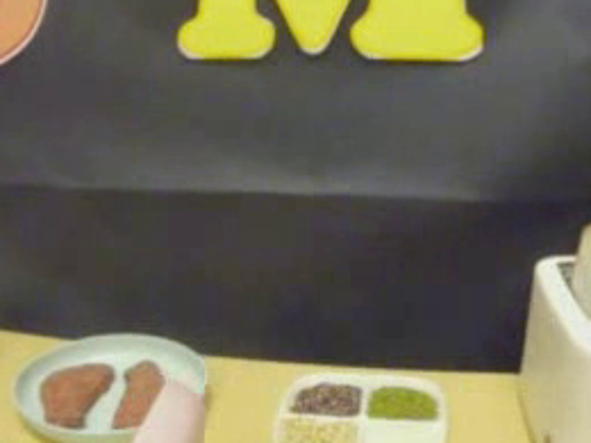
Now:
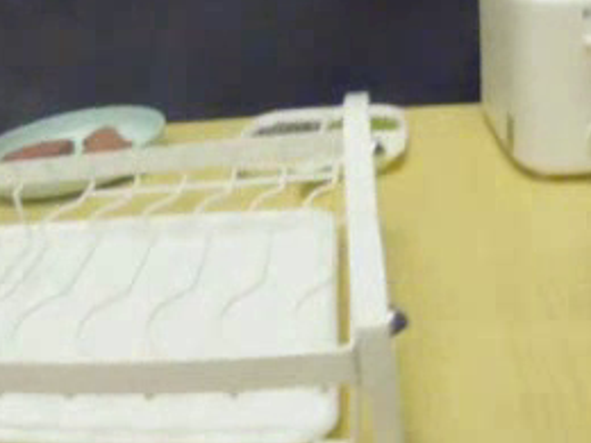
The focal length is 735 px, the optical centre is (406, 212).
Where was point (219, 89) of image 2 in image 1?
[259, 326]
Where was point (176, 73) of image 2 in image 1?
[217, 301]
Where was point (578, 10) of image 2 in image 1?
out of view
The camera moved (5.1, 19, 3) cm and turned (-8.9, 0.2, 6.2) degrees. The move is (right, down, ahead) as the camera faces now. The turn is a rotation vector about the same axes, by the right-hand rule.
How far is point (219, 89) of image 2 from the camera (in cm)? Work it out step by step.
In image 1: (259, 326)
Lens distortion: too large to triangulate
Estimated depth ~ 83.4 cm
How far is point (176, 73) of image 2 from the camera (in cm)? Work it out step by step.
In image 1: (217, 301)
Lens distortion: too large to triangulate
Estimated depth ~ 82.3 cm
